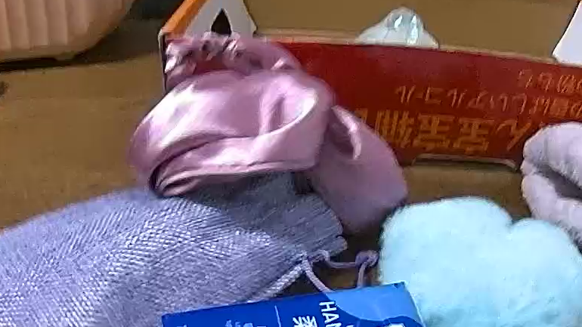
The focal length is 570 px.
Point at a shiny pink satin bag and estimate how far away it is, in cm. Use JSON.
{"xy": [241, 109], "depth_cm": 20.2}
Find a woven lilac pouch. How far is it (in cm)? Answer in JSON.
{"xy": [73, 290], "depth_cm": 17.1}
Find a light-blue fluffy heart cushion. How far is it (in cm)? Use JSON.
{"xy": [506, 294], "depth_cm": 17.5}
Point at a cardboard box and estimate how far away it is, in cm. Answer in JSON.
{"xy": [522, 62], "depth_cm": 26.3}
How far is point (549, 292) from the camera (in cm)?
17.8
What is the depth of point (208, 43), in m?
0.212
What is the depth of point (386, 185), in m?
0.231
